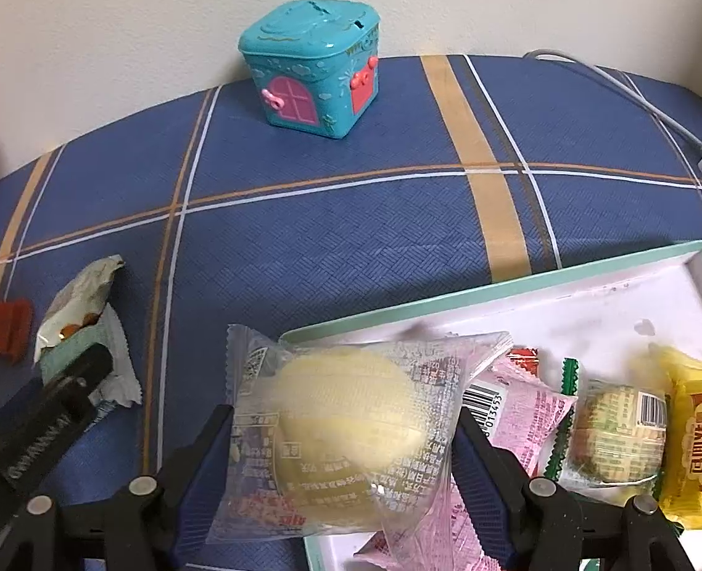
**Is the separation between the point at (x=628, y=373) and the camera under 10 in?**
yes

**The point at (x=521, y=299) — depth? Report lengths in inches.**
7.3 in

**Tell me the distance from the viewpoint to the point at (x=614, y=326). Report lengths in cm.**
18.4 cm

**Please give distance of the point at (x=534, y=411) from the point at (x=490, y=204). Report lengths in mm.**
138 mm

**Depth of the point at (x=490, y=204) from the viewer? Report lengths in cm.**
22.4 cm

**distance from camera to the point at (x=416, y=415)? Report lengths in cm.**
9.9 cm

